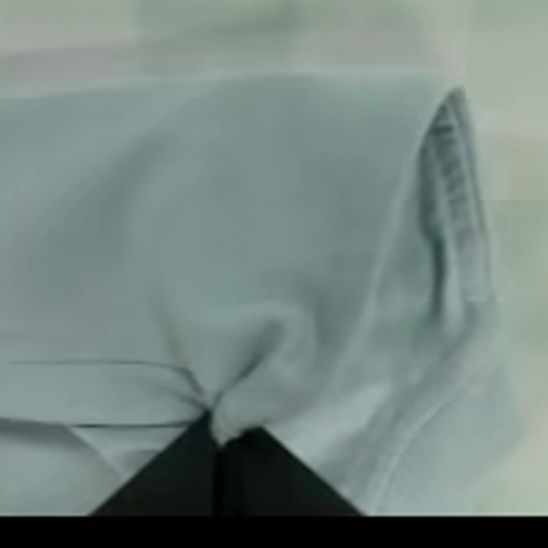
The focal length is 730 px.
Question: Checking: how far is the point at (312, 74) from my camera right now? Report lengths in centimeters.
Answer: 18.4 cm

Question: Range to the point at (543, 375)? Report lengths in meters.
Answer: 0.203 m

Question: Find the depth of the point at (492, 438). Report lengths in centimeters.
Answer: 20.7 cm

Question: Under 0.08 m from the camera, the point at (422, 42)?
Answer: no

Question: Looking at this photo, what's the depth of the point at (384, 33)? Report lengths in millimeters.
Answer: 179 mm

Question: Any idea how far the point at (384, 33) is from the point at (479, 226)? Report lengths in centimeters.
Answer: 5.4 cm

